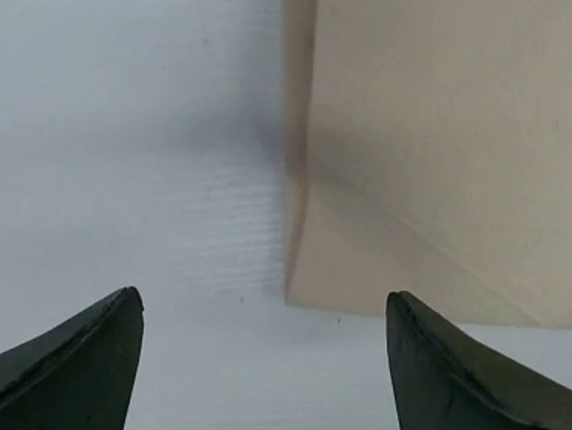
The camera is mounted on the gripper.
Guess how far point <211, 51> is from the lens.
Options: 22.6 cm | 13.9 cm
22.6 cm
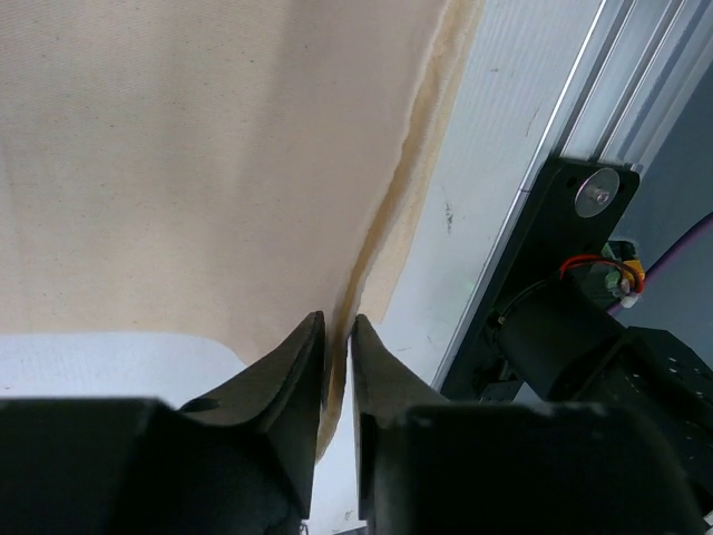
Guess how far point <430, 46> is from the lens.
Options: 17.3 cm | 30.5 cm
17.3 cm
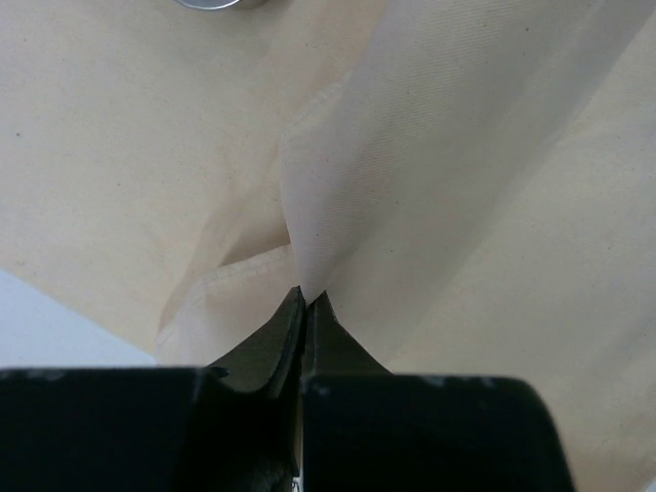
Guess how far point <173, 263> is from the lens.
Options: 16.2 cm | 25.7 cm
25.7 cm
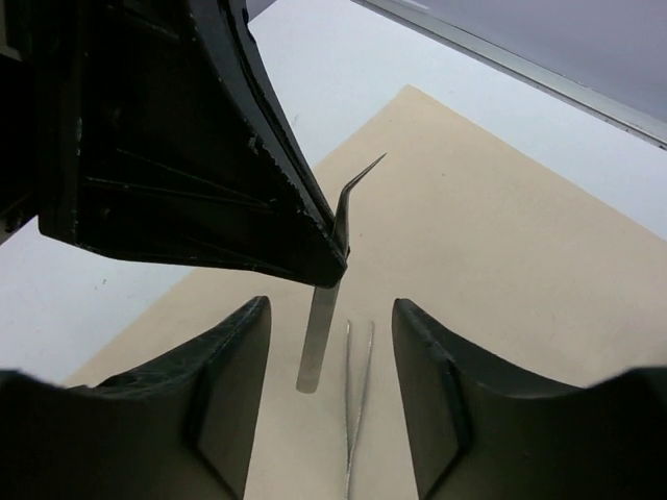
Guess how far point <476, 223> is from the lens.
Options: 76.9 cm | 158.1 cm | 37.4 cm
37.4 cm
